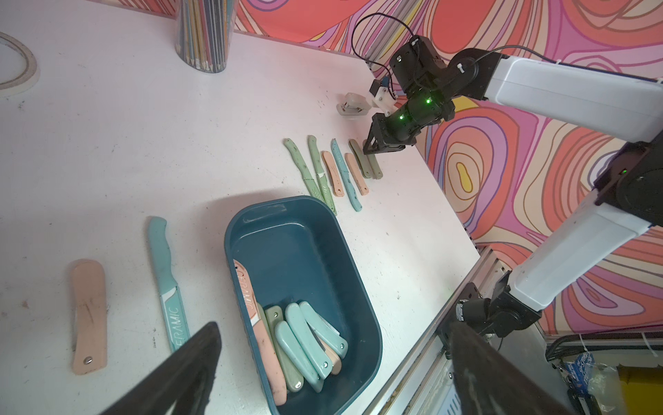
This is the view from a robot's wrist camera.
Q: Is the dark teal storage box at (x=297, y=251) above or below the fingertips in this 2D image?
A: Above
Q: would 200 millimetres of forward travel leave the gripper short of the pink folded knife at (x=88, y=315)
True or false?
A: False
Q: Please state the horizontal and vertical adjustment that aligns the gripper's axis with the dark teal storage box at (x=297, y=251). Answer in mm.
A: Left by 55 millimetres / down by 137 millimetres
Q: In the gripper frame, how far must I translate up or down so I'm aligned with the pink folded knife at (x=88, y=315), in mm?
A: Down by 101 millimetres
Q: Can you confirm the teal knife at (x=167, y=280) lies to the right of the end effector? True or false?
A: False
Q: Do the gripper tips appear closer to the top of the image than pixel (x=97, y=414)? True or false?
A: True
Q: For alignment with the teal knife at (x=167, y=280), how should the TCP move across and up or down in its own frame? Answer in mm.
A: Left by 188 millimetres / down by 104 millimetres
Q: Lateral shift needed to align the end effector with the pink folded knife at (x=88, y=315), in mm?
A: Left by 235 millimetres
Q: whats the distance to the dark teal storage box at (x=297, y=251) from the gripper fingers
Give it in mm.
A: 273 millimetres
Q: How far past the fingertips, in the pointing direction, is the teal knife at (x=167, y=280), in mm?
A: 136 millimetres
